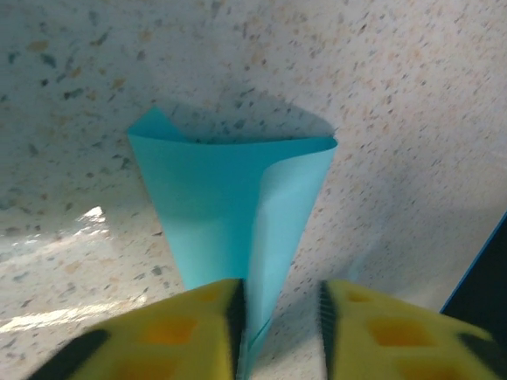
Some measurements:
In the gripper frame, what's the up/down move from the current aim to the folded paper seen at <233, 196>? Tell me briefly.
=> Just 0.010 m up.
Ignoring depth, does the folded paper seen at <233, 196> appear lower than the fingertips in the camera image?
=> No.
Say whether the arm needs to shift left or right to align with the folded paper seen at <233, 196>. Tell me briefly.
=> It's left for the folded paper seen at <233, 196>.
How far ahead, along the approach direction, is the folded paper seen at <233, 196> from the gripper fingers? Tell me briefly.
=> About 0.034 m.
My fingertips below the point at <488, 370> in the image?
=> No.
